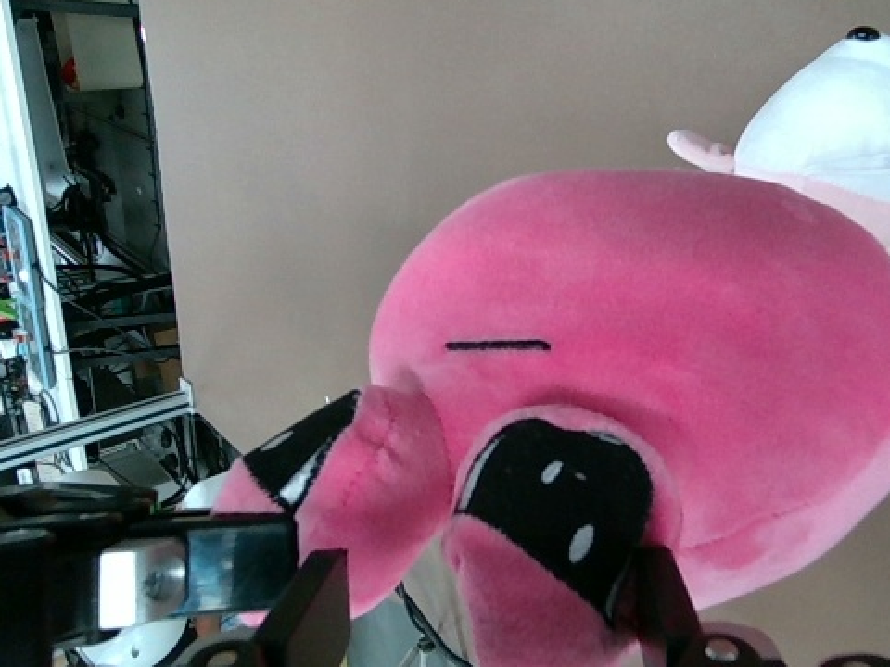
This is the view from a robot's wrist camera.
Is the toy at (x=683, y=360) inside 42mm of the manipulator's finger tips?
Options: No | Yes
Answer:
No
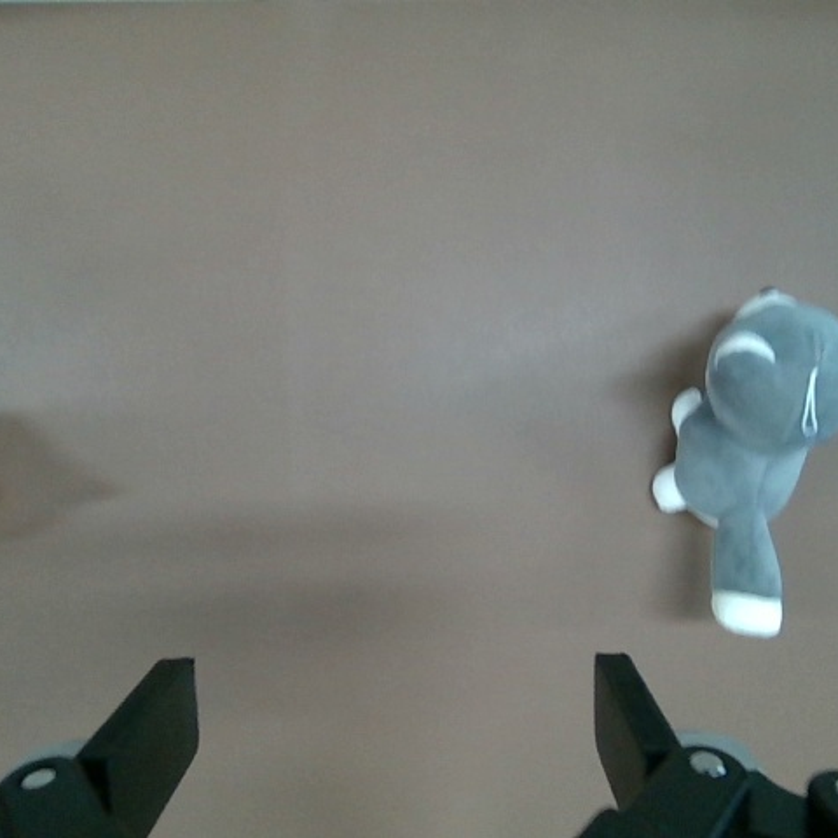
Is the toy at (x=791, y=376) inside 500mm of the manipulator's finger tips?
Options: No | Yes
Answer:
Yes
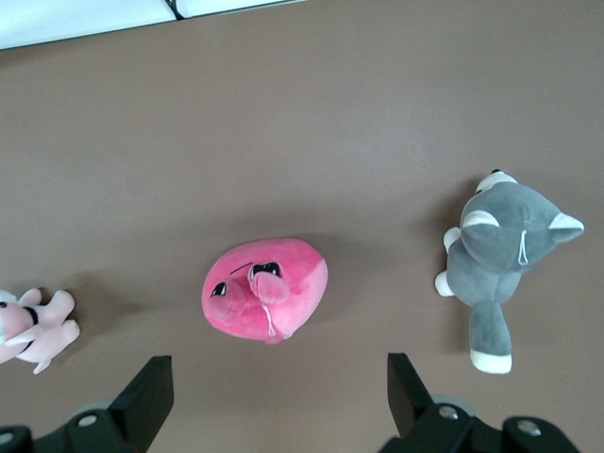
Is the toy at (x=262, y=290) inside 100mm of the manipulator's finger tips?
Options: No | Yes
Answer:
No
